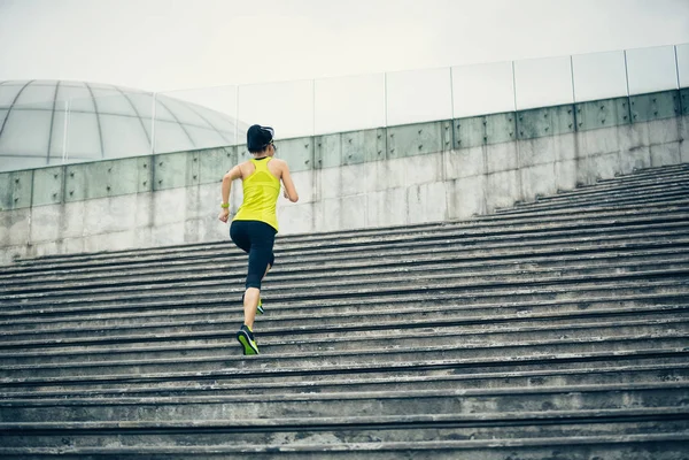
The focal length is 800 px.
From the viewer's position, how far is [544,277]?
6.87 metres

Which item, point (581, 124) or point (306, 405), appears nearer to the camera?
point (306, 405)

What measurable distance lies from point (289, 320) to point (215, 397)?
1.54 metres

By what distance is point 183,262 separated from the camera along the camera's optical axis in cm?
966

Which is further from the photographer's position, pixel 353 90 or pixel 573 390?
pixel 353 90

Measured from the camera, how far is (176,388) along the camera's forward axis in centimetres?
545

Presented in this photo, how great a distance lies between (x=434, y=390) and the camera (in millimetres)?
4934

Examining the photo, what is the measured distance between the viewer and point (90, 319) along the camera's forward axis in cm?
751

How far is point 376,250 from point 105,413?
420cm

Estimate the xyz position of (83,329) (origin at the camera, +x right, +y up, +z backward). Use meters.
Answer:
(-2.36, -0.90, -7.21)

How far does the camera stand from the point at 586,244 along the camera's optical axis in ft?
25.9

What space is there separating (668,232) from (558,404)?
11.9ft

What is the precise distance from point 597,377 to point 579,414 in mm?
497

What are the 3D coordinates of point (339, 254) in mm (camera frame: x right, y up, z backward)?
(-57, -274, -8852)

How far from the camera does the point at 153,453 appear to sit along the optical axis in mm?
4750

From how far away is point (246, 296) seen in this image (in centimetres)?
559

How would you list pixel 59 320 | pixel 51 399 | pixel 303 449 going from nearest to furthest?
1. pixel 303 449
2. pixel 51 399
3. pixel 59 320

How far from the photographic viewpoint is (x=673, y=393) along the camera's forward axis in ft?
15.1

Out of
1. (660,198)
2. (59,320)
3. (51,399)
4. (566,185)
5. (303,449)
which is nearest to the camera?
(303,449)

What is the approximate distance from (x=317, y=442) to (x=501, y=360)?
140 centimetres

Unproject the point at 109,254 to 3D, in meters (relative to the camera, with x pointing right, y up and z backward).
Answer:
(-3.27, -0.34, -11.09)

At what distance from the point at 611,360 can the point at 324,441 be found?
1.94m
